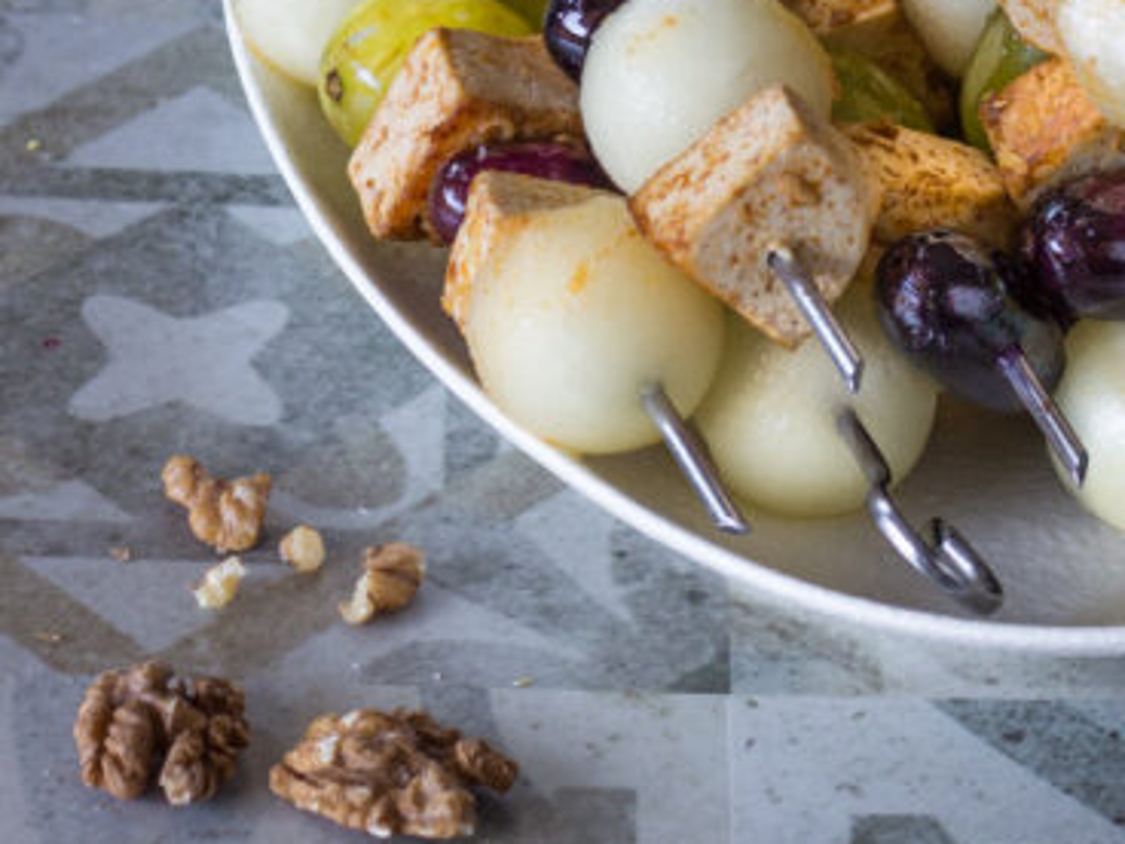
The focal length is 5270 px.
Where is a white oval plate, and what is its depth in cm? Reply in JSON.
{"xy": [970, 444], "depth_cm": 86.8}
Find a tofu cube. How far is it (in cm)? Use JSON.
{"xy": [762, 206], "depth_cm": 82.6}
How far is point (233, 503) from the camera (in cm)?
88.5
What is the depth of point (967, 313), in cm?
83.3
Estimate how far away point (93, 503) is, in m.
0.89
